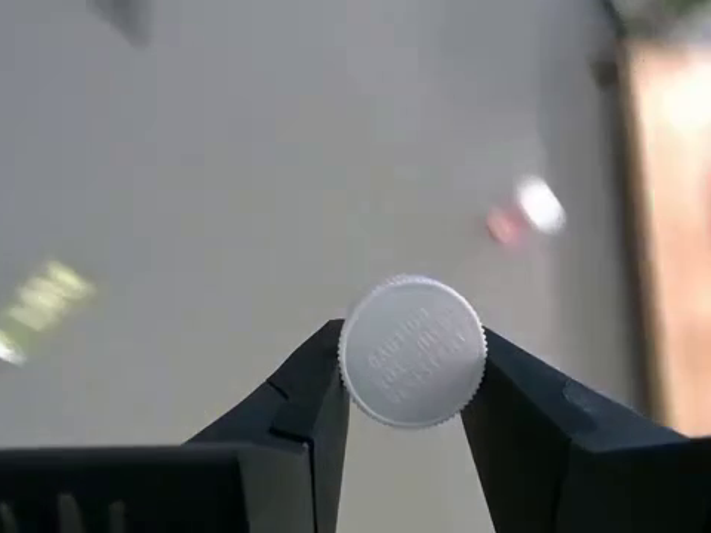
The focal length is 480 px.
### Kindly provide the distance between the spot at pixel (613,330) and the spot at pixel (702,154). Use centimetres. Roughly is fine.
15 centimetres.

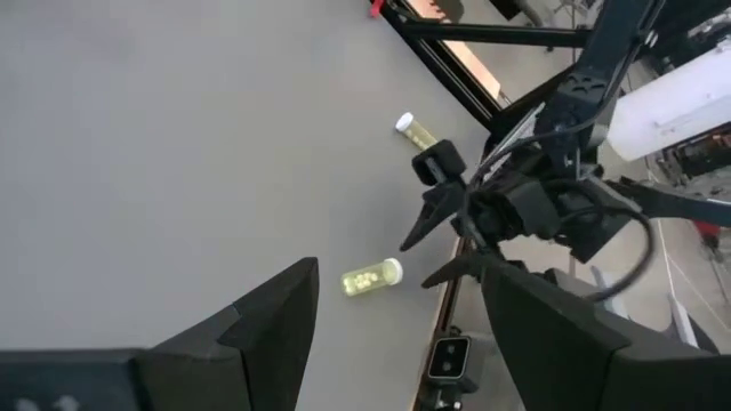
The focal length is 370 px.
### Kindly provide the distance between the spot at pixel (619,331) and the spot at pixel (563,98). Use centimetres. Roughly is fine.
37 centimetres.

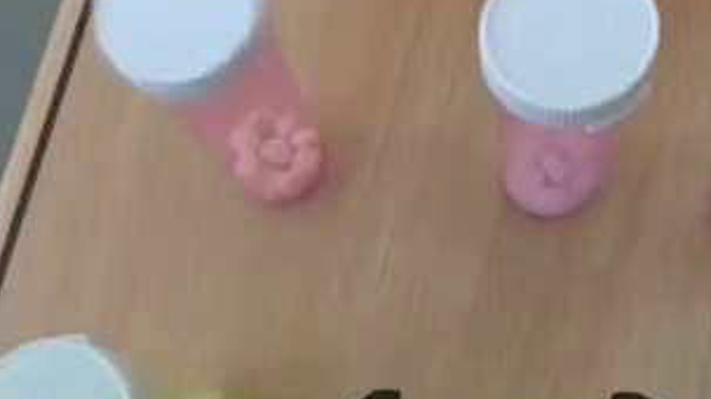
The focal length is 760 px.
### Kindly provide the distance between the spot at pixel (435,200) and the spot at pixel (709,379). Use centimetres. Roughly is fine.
7 centimetres.

